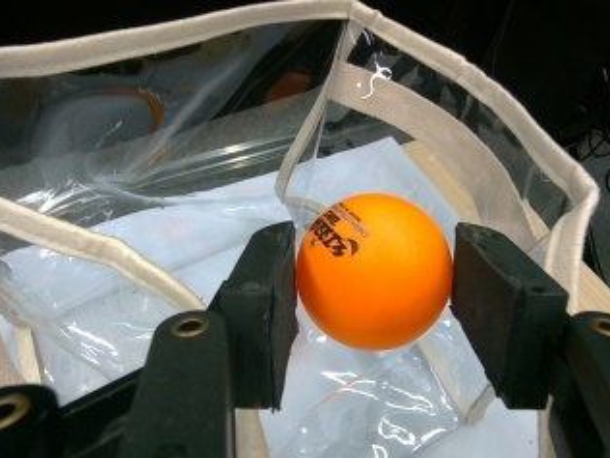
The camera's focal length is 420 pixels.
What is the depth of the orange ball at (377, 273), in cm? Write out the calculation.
Actual size ≈ 3.4 cm
Opposite edges: (306, 237), (442, 306)
Size in the image = √((442 − 306)² + (306 − 237)²) = 153 px
Depth = focal length × actual size ÷ size in the image = 420 × 3.4 ÷ 153 = 9.3 cm
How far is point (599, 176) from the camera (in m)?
1.440
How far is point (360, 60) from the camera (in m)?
0.258
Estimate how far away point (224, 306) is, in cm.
7.1
